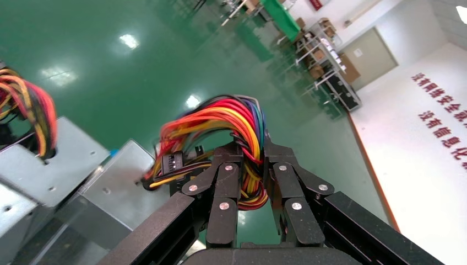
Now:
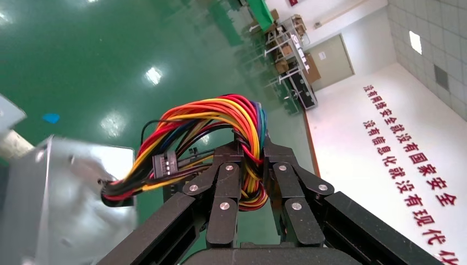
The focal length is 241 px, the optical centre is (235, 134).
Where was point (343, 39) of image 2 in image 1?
[378, 31]
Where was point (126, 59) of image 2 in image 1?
[168, 91]
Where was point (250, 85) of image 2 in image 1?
[287, 95]
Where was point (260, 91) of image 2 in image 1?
[297, 101]
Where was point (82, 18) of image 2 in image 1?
[129, 63]
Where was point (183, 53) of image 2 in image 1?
[217, 77]
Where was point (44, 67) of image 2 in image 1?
[104, 110]
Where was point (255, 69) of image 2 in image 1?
[289, 80]
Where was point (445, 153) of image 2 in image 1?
out of view
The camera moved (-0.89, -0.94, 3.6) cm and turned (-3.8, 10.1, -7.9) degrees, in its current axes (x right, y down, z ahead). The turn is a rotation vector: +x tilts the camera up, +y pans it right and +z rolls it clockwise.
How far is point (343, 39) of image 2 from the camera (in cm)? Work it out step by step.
Same point in image 1: (378, 31)
Lens distortion: small
With the camera's turn undone = (378, 31) rotated by (3.8, -10.1, 7.9) degrees = (341, 38)
Disparity in x = 341 - 343 = -2 px, too small to triangulate
Depth ~ 622.9 cm
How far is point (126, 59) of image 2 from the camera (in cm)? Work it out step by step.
Same point in image 1: (168, 91)
Lens distortion: small
With the camera's turn undone = (168, 91) rotated by (3.8, -10.1, 7.9) degrees = (126, 58)
Disparity in y = 58 - 59 = -1 px, too small to triangulate
Depth ~ 169.3 cm
